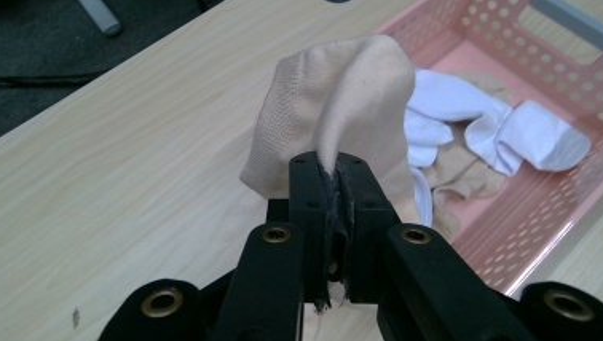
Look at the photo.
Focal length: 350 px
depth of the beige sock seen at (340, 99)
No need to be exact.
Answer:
Approximately 12 cm.
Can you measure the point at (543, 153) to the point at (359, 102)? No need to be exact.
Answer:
Roughly 30 cm in a straight line.
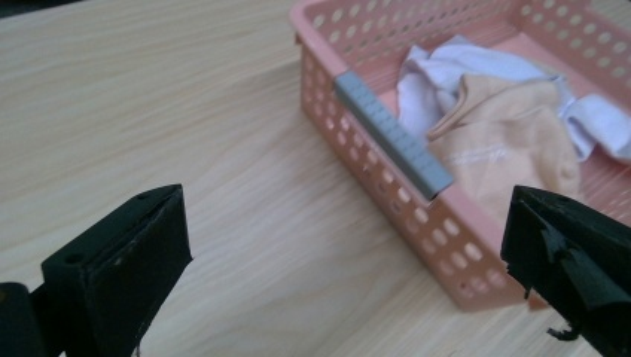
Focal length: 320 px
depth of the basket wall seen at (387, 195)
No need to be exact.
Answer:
Approximately 20 cm.
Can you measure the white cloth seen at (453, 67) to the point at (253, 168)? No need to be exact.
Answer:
Roughly 18 cm in a straight line.
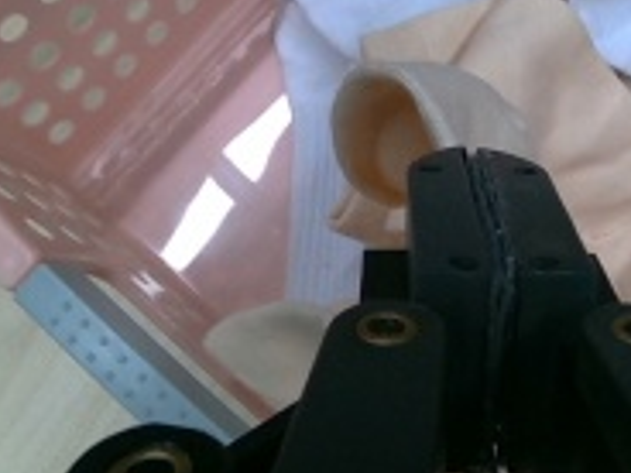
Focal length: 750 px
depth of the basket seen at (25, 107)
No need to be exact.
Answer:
Approximately 23 cm.
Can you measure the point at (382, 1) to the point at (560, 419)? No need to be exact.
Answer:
Roughly 17 cm in a straight line.
